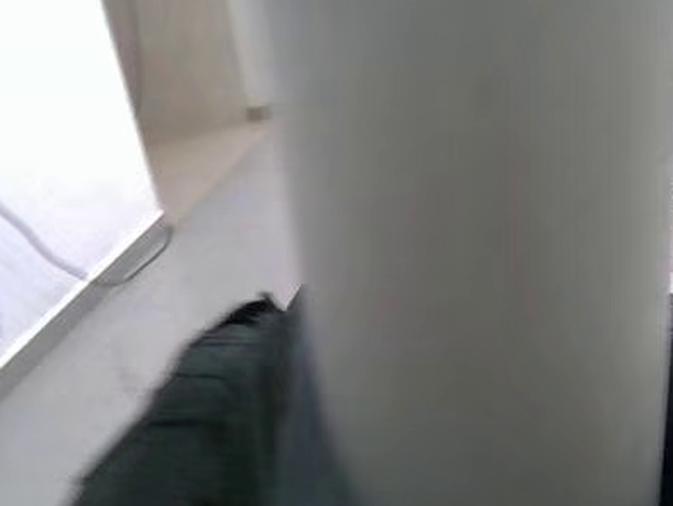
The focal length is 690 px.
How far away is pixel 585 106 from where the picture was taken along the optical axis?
0.184 feet

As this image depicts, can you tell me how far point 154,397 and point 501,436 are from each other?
0.04 meters

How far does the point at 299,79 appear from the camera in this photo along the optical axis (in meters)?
0.06

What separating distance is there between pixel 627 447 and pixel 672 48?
0.127ft

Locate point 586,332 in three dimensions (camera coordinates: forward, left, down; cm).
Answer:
(6.1, -2.3, 0.7)

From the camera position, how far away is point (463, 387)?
64 mm

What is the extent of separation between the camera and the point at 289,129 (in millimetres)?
65

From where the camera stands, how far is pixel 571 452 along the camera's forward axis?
0.07 meters

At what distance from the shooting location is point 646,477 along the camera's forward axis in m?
0.07

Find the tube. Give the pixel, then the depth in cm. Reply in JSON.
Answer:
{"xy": [475, 238], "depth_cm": 5.9}

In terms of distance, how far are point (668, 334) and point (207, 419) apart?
0.160 feet

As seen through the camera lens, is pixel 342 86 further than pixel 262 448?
No

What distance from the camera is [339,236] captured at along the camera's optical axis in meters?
0.07

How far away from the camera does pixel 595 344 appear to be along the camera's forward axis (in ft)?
0.20

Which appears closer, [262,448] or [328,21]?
[328,21]

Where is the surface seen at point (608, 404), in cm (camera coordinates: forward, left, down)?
(6.5, -2.6, 1.5)
